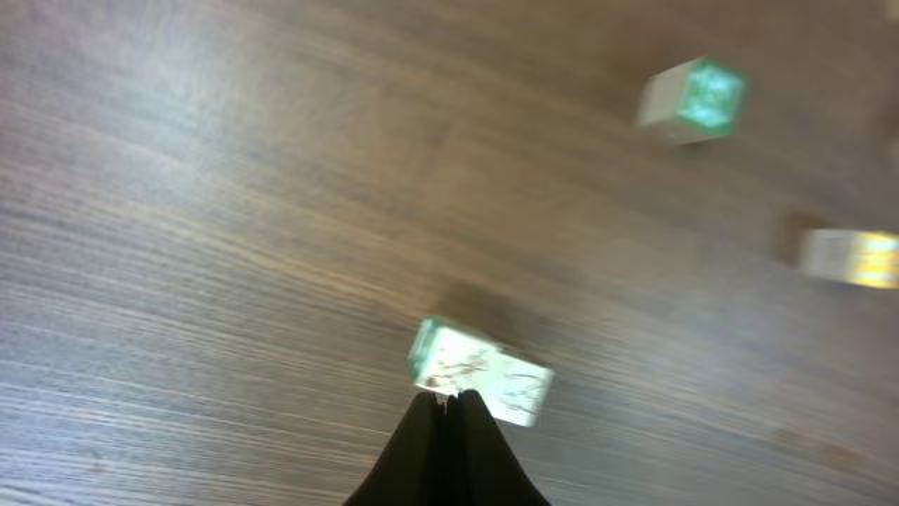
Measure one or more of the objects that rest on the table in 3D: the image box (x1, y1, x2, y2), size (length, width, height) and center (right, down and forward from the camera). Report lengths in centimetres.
- green and white box: [638, 58, 747, 145], [3.6, 3.5, 3.0], [12.2, -7.6, 23.2] cm

